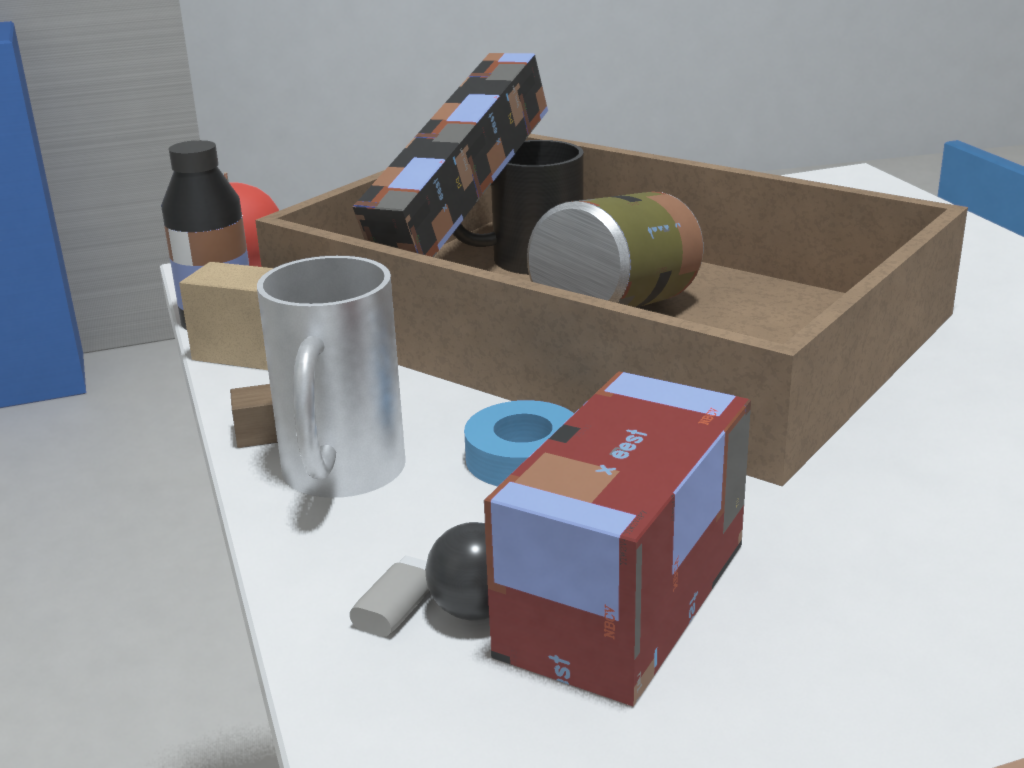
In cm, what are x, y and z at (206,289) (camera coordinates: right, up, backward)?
(-19.0, 5.9, -76.2)

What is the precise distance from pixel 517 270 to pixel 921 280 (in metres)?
0.290

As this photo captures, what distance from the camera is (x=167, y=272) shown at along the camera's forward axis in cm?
93.2

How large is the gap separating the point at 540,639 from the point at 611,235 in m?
0.309

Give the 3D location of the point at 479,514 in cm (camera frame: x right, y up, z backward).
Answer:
(-1.6, -6.6, -62.0)

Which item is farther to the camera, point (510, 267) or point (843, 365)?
point (510, 267)

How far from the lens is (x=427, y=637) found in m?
0.534

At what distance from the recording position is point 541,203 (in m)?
0.871

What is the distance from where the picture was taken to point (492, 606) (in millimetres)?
506

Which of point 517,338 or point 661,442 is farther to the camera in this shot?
point 517,338

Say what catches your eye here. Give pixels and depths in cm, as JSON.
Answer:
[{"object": "mug", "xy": [340, 371], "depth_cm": 60.6}, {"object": "box", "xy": [454, 156], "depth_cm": 80.3}]

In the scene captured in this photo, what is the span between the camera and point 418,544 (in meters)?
0.598

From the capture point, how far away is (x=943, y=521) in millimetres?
601

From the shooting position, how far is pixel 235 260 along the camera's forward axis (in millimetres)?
816

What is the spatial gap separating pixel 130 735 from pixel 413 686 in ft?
3.529

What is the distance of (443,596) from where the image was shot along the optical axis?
1.723 feet

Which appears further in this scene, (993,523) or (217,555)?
(217,555)

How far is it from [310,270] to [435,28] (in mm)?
2459
